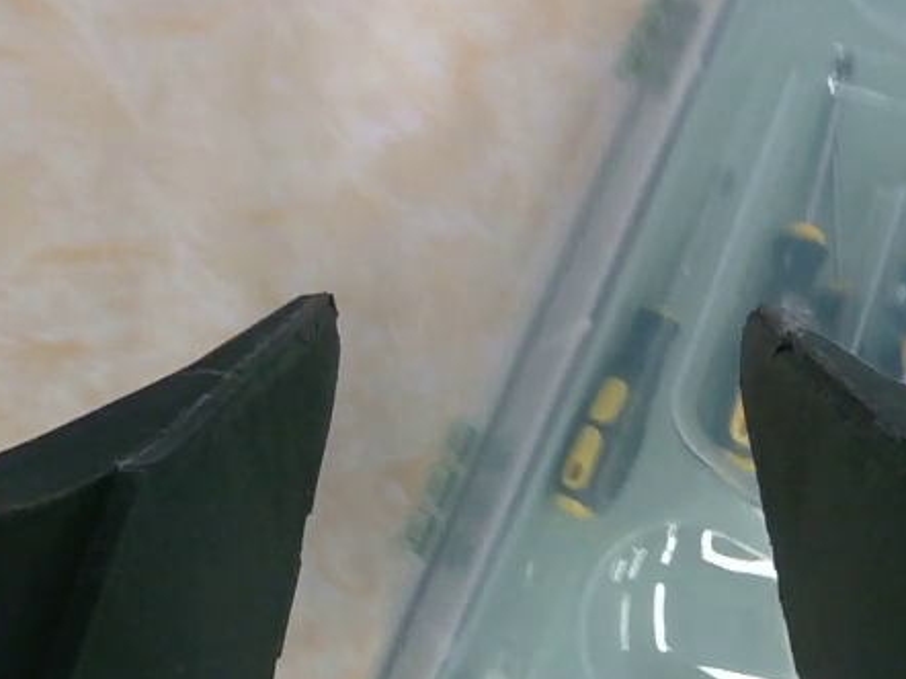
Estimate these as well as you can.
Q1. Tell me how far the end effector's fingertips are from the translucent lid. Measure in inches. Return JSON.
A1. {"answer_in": 11.3}

